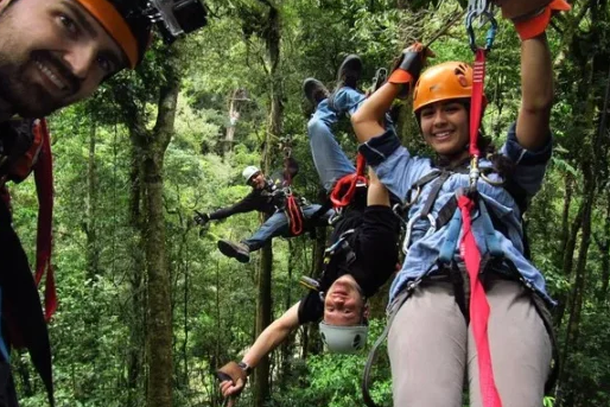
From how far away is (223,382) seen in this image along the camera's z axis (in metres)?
3.34

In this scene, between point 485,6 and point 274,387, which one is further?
point 274,387

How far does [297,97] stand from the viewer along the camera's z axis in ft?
31.6

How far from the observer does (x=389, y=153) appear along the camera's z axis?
2476 mm

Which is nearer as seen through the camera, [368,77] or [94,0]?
[94,0]

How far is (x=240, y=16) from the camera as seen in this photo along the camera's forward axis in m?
8.48

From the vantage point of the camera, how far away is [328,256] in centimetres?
349

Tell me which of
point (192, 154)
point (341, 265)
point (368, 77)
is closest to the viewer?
point (341, 265)

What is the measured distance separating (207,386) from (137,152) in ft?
26.0

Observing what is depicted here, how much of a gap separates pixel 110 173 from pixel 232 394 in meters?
7.30

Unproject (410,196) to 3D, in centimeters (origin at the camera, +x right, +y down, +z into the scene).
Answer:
(45, -3, 234)

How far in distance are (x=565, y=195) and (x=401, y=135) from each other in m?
5.30

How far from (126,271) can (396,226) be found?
6.69 meters

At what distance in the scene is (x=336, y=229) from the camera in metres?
3.68

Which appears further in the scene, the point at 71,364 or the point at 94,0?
the point at 71,364

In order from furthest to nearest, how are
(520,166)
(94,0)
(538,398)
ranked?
(520,166), (538,398), (94,0)

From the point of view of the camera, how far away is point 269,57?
8.91m

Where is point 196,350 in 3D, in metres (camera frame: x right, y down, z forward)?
(-2.73, 3.70, 13.65)

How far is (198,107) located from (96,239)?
9.17 m

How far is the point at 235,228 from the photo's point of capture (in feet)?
43.1

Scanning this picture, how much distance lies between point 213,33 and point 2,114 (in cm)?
791

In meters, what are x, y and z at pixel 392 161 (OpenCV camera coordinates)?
(0.39, -0.19, 2.47)

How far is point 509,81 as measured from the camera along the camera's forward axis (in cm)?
628
